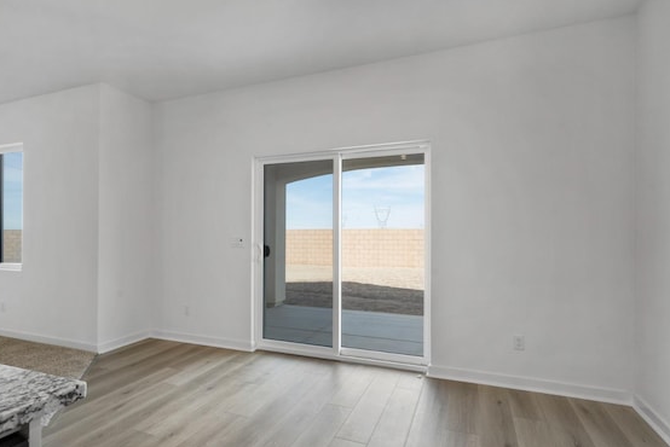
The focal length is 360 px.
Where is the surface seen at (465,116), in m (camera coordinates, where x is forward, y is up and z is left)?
(3.10, 0.90, -1.10)

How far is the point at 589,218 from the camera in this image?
273cm

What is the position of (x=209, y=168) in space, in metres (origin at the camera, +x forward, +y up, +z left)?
(4.06, 0.61, 1.41)

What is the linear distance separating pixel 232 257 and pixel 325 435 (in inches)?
88.1

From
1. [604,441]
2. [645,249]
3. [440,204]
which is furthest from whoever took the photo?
[440,204]

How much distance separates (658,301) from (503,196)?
3.92 ft

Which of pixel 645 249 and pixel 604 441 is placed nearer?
pixel 604 441

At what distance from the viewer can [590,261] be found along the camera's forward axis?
2.72 m

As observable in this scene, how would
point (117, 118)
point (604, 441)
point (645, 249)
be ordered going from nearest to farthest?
point (604, 441)
point (645, 249)
point (117, 118)

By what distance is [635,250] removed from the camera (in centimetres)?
261

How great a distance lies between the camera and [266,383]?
2.93 metres

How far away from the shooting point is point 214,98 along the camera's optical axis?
4078 millimetres

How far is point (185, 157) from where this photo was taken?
4193 millimetres

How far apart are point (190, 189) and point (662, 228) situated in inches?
164

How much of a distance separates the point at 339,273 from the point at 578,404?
2.14 meters

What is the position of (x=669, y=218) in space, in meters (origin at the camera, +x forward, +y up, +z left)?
(2.20, 0.03, -2.02)

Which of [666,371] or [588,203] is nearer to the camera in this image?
[666,371]

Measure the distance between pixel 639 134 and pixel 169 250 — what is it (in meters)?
4.52

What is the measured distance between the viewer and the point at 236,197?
392 centimetres

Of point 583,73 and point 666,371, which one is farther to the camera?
point 583,73

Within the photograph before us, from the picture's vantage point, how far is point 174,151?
426 cm

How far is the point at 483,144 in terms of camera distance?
303cm

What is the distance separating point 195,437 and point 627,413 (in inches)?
112
